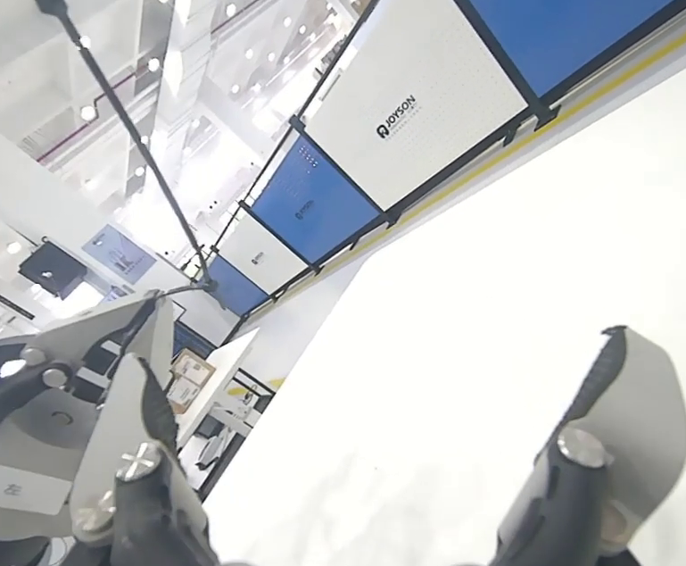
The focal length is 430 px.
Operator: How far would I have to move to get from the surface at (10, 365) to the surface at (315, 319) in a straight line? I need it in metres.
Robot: 3.00 m.
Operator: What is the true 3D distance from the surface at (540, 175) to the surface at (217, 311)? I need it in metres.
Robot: 5.14 m.
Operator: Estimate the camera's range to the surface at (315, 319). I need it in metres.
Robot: 3.15 m.
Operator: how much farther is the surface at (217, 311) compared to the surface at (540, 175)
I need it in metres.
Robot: 4.81 m.
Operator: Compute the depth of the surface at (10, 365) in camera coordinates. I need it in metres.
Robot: 0.17 m.
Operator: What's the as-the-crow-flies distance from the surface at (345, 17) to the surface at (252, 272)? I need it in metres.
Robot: 4.44 m.
